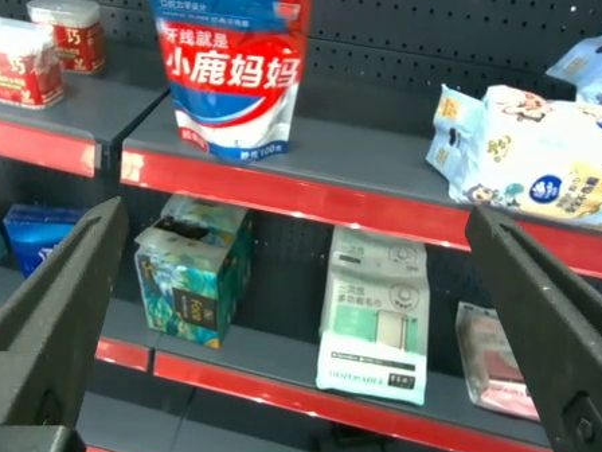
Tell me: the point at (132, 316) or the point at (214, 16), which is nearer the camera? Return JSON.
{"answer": "point at (214, 16)"}

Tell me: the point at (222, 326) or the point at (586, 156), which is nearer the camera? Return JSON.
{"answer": "point at (586, 156)"}

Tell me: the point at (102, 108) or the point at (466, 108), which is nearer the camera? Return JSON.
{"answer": "point at (466, 108)"}

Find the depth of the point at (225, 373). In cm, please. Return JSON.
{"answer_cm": 69.7}

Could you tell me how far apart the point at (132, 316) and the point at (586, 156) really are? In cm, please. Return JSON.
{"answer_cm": 67.5}

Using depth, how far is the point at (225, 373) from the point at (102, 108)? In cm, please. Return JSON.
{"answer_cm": 43.1}

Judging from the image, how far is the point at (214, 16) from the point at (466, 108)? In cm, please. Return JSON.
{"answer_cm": 25.6}

